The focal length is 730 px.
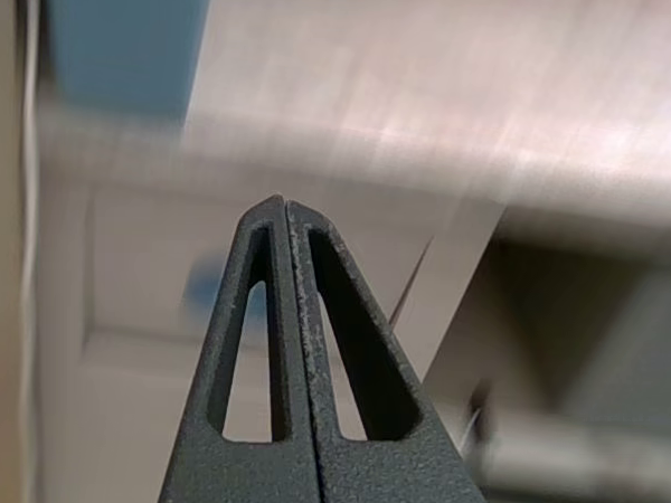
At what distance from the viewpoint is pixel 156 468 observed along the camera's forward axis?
2.981 feet

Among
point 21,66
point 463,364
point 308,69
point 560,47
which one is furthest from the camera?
point 463,364

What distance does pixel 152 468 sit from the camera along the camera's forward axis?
908 millimetres

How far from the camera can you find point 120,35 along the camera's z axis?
1.604ft

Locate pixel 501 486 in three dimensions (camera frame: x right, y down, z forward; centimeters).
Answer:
(21.4, 31.2, 100.7)

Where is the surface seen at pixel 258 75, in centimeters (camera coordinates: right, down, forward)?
(-6.8, -15.2, 62.4)

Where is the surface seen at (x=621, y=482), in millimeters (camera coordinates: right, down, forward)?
(357, 294, 990)

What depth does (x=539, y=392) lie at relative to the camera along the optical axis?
1051mm

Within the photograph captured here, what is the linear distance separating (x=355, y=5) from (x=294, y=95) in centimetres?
24.9

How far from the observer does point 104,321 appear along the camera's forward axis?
0.759m

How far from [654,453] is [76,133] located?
0.848 meters

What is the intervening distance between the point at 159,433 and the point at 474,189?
0.488 meters

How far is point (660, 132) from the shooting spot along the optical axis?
2.328ft

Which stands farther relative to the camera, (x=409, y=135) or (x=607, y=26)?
(x=607, y=26)

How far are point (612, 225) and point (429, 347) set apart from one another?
0.225 meters

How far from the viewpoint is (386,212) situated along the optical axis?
0.669 metres

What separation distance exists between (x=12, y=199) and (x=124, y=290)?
7.25 inches

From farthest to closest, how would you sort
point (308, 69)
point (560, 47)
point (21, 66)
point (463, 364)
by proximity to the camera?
point (463, 364) → point (560, 47) → point (308, 69) → point (21, 66)

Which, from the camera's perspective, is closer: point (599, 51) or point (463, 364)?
point (599, 51)

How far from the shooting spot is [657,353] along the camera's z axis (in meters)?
0.902

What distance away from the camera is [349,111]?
23.98 inches

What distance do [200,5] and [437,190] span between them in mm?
248

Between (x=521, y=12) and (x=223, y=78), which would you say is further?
(x=521, y=12)
